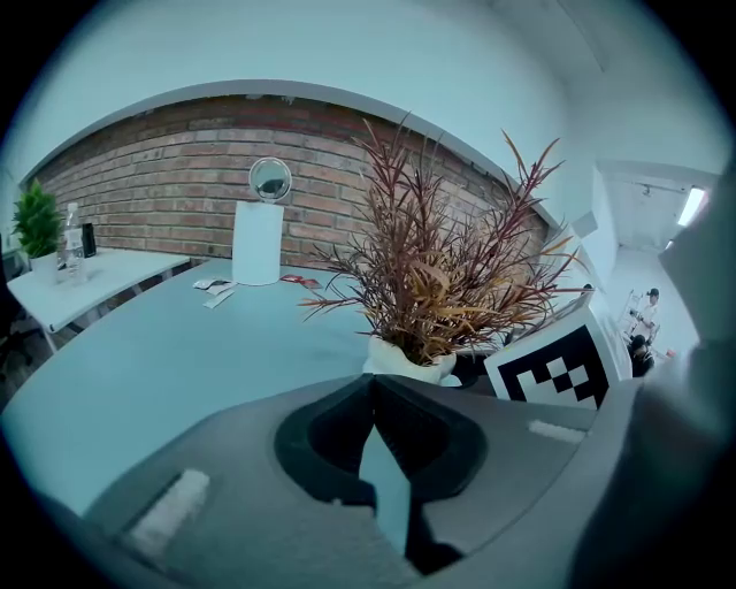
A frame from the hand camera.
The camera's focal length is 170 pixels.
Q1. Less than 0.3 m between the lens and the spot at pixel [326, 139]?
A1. No.

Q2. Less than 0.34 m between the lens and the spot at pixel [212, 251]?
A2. No.

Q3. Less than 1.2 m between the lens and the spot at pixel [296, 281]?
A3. Yes.

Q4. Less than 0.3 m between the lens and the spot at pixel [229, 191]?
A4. No.

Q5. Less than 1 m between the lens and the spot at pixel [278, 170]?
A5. Yes.

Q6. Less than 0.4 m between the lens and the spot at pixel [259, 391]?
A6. Yes.

